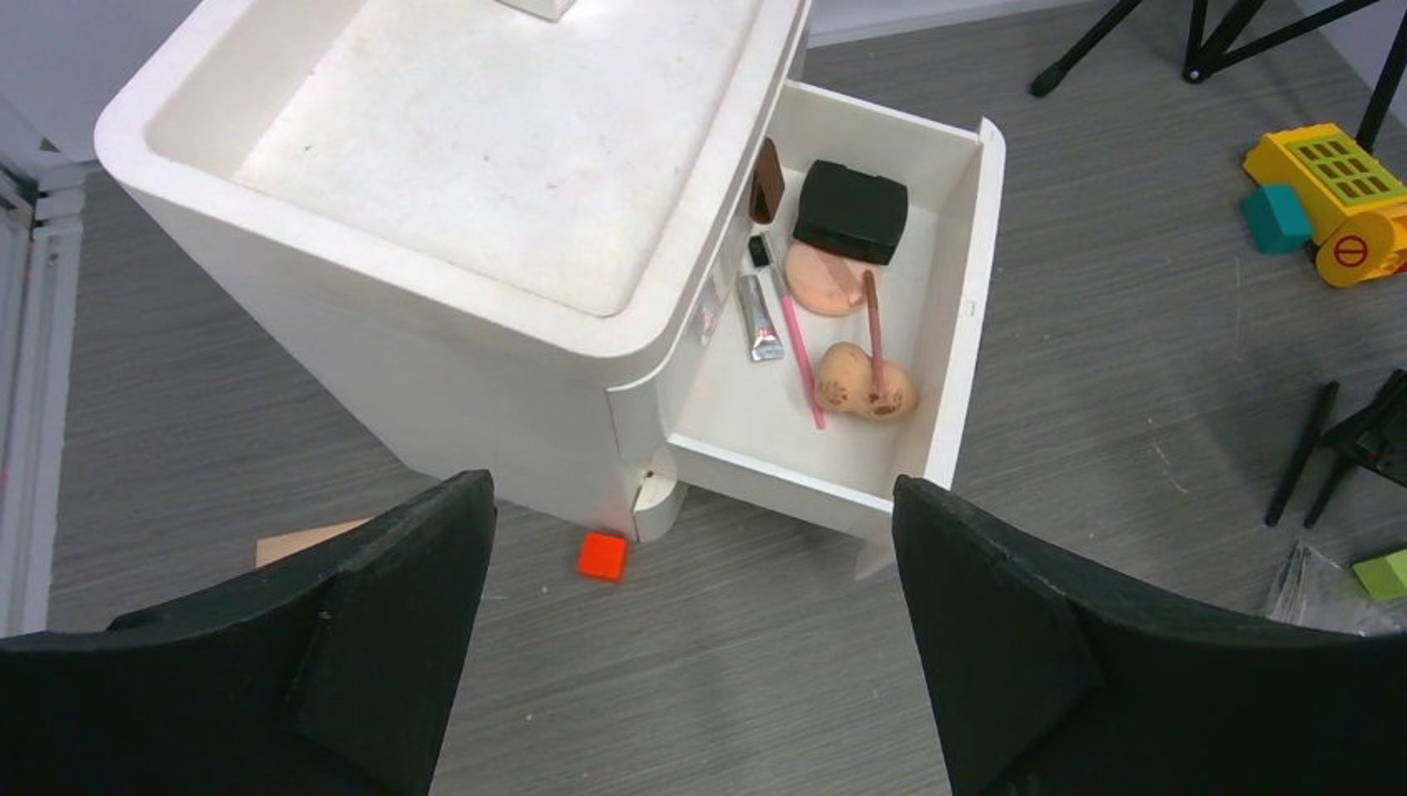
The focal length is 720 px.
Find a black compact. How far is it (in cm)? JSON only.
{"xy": [851, 214], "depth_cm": 43.1}
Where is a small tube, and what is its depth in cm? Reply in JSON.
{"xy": [764, 344], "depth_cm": 41.9}
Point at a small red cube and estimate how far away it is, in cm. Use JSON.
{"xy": [603, 548], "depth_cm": 43.2}
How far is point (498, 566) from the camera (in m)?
0.448
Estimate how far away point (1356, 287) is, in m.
0.561
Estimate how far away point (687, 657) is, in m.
0.431
